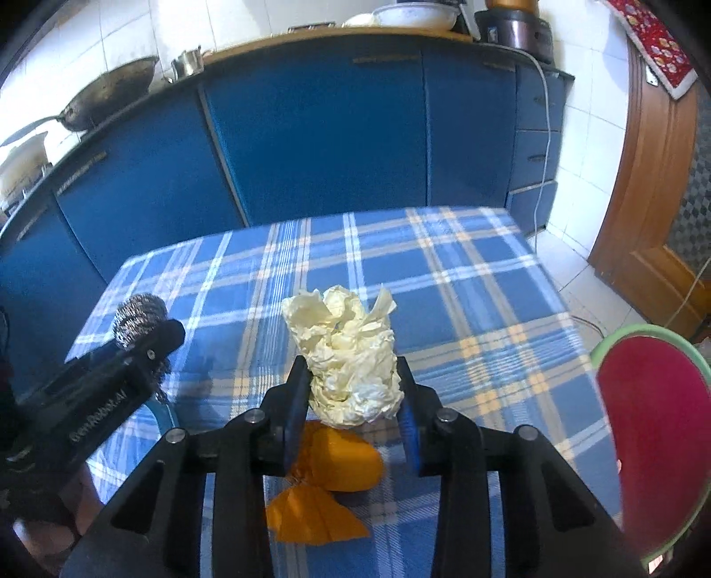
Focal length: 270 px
Weighing the point at (546, 392) against the crumpled cream paper wad seen at (351, 351) for camera distance, the nearer is the crumpled cream paper wad seen at (351, 351).
Weighing the orange twisted wrapper seen at (328, 484) against the steel wool seen at (138, 320) for camera distance, the nearer is the orange twisted wrapper.
Weighing the point at (308, 446) against the point at (531, 141) for camera distance, the nearer is the point at (308, 446).
